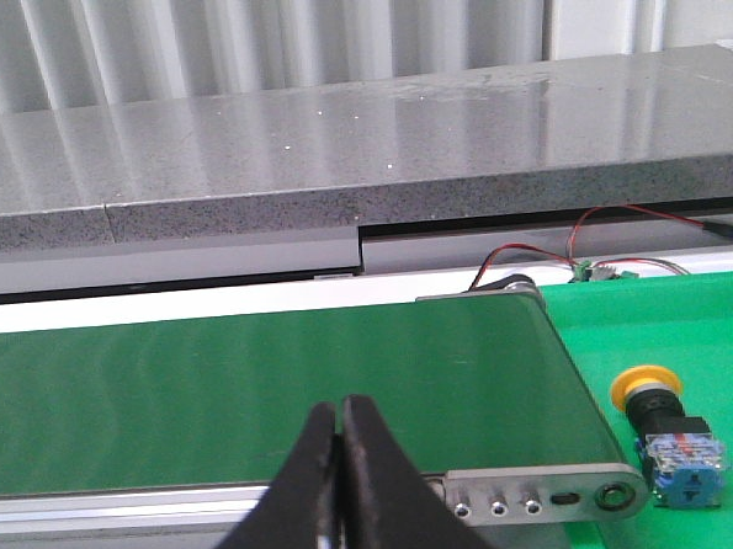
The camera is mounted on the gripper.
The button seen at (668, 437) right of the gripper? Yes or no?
yes
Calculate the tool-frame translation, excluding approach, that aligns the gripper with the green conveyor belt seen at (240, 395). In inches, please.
Move the gripper 2.1 inches left and 3.8 inches down.
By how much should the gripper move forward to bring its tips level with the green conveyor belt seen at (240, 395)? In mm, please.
About 180 millimetres along the axis.
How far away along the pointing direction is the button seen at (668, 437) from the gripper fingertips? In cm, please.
That'd be 16.5 centimetres.
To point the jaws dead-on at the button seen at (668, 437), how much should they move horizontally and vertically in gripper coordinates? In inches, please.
Aligning the claw with the button seen at (668, 437) in gripper coordinates takes 6.7 inches right and 4.5 inches down.
